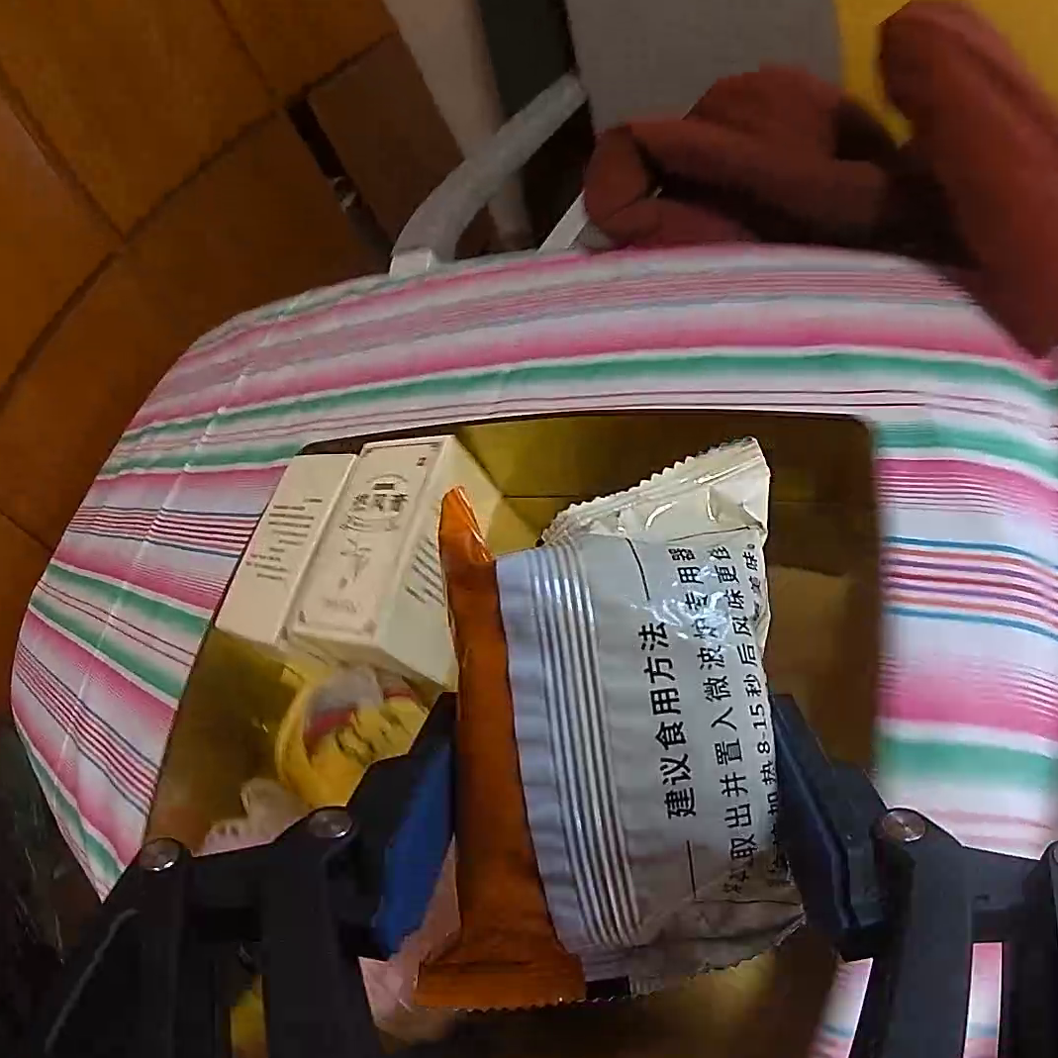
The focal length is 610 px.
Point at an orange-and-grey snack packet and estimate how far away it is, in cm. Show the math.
Position in the image: (617, 690)
Opposite edges: (458, 747), (769, 717)
Apparent size = √((769 − 458)² + (747 − 717)²) = 312 px
Physical size ≈ 5.3 cm
Distance from the camera = focal length × physical size / apparent size = 610 × 5.3 / 312 = 10.4 cm
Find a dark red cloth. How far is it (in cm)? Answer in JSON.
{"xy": [914, 169], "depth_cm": 27.8}
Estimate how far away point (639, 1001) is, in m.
0.16
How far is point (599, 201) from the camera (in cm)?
34.4
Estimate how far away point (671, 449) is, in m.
0.23
